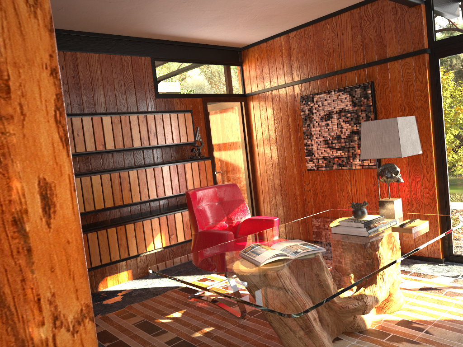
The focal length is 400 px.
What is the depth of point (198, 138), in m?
4.526
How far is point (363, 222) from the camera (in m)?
2.732
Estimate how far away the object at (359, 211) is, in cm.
275.9
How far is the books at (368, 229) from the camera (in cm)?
273.4
